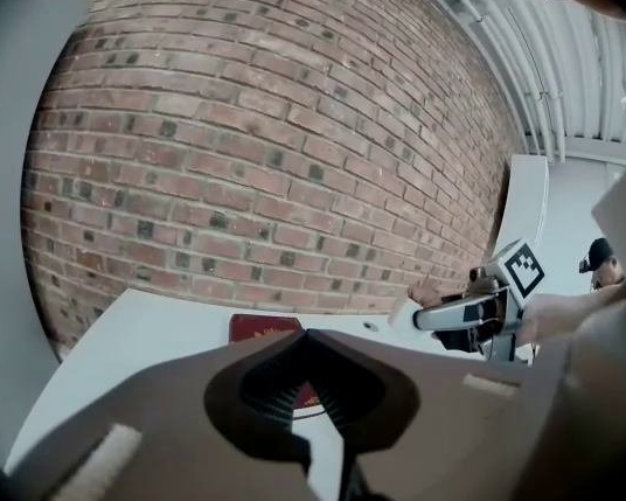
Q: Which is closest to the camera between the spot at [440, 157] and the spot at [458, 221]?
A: spot at [440, 157]
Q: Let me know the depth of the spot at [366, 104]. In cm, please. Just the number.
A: 40.3
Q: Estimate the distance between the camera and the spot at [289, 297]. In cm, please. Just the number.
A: 50.2
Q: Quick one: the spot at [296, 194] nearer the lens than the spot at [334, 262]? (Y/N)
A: Y.
